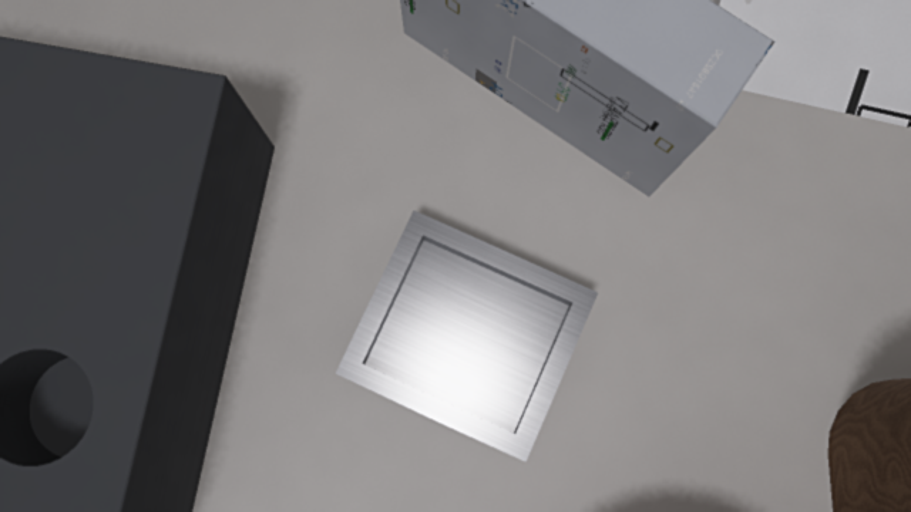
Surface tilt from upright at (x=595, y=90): 0°
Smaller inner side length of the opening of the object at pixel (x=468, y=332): 5.3 centimeters
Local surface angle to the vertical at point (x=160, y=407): 0°
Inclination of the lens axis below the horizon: 80°
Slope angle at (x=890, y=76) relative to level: 24°
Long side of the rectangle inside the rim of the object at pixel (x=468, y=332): 6.2 centimeters
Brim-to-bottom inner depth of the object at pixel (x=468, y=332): 1.1 centimeters
